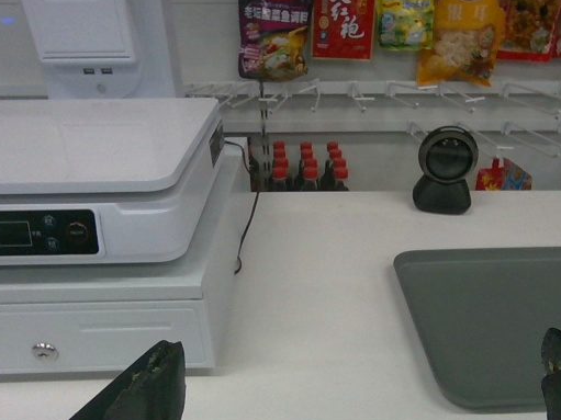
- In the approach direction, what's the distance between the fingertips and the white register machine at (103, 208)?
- 22.5 cm
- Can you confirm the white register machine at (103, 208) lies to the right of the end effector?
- No
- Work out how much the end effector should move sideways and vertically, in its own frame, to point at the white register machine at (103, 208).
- Left 16.5 cm, down 6.7 cm
